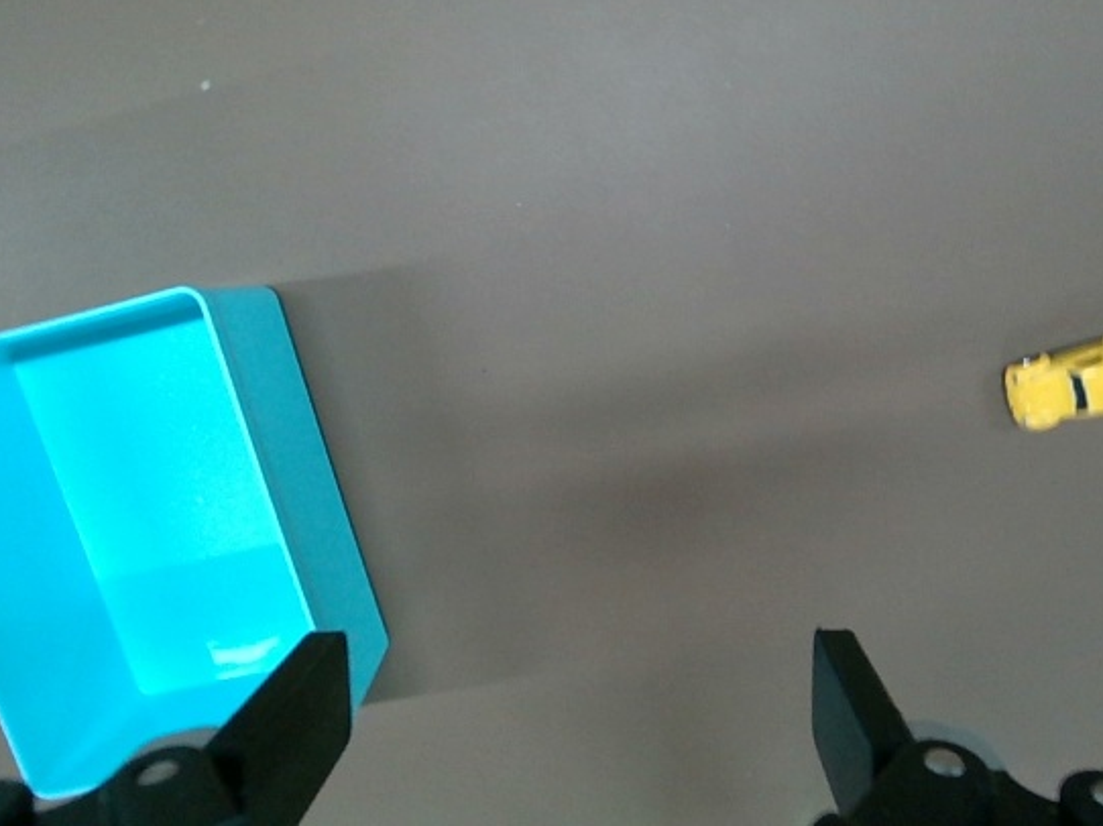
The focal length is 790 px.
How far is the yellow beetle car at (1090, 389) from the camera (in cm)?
53.7
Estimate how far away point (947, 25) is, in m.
0.51
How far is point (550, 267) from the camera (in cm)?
55.9
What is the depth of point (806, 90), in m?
0.53
